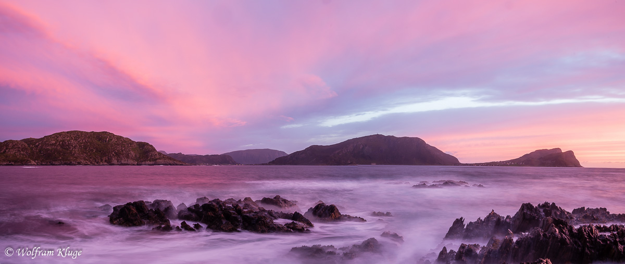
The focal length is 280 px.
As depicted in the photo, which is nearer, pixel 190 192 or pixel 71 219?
pixel 71 219

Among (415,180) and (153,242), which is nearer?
(153,242)

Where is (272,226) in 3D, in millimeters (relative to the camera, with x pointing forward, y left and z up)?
(14078, 2023, -4750)

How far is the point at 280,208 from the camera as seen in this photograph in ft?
68.1

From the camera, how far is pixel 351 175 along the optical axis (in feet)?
246

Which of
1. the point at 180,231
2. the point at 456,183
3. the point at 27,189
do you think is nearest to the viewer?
the point at 180,231

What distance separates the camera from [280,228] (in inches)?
554

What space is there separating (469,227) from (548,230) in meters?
3.49

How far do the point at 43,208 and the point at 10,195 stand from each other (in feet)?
33.2

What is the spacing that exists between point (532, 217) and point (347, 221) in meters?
9.11

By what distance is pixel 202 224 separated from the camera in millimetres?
15078

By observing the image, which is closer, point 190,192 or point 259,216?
point 259,216

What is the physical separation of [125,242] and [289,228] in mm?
7359

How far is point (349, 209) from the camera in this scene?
23.3 metres

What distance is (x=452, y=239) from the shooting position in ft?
39.1

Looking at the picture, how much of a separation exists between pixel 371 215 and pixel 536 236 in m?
12.1

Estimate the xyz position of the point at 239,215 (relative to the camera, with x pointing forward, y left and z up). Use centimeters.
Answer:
(1498, 387, -447)

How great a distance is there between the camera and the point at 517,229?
11.6m

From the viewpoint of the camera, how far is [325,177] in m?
65.3

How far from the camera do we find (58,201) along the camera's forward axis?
2231 cm

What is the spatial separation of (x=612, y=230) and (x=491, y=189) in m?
30.7

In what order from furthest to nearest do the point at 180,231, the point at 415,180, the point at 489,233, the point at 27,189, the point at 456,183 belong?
the point at 415,180 → the point at 456,183 → the point at 27,189 → the point at 180,231 → the point at 489,233

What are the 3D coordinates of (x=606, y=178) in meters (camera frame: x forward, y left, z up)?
(67.94, -71.10, -11.34)
